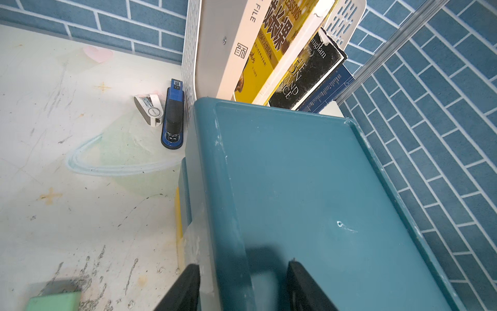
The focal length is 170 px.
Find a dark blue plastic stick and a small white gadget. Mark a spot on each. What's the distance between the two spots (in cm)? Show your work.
Dark blue plastic stick: at (173, 115), depth ≈ 33.2 cm
Small white gadget: at (149, 109), depth ≈ 34.2 cm
Offset across the image ≈ 5.4 cm
Depth offset = 34.2 - 33.2 = 1.0 cm
Distance = √(offset across the image² + depth offset²) = √(5.4² + 1.0²) = 5.5 cm
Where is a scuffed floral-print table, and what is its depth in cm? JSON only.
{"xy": [53, 202], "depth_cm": 24.6}
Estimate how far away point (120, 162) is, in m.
0.303
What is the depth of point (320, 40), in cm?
32.8
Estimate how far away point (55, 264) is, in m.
0.221
